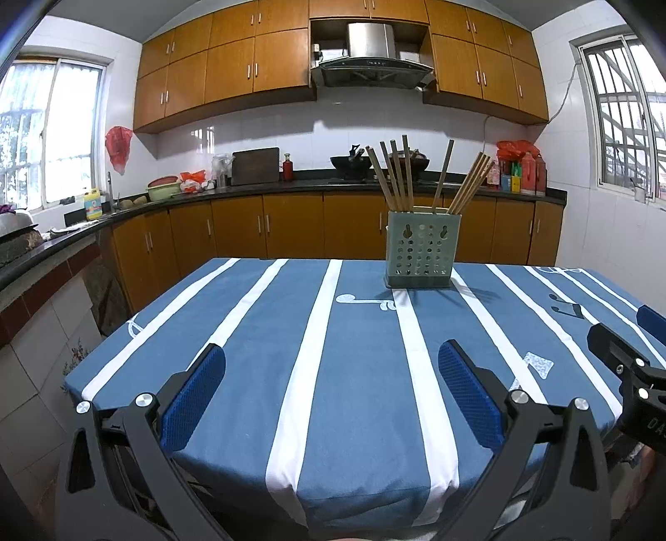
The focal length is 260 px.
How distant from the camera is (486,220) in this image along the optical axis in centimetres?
149.3

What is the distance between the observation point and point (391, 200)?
1.321 ft

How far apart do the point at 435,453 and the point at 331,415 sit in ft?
0.336

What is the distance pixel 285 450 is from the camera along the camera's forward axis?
0.174 m

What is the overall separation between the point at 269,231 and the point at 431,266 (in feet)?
4.269

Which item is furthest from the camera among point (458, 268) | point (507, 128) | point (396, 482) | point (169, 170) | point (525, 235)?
point (169, 170)

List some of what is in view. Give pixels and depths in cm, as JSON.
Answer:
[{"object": "green perforated holder", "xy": [423, 254], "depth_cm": 43.9}]

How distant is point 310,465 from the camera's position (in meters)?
0.161

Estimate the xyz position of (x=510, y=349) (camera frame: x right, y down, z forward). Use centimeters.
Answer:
(24.0, 10.7, 27.4)

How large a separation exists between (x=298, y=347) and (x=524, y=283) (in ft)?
1.656

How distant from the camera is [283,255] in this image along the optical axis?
164.9cm

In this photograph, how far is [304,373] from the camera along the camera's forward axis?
0.267m

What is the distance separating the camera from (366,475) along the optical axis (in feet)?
0.496

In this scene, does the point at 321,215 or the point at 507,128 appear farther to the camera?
the point at 507,128

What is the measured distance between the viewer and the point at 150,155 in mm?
1853

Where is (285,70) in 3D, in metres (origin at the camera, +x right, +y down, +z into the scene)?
(-0.326, -1.388, 1.364)

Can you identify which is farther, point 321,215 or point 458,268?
point 321,215

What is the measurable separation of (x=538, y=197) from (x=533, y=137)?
807 millimetres
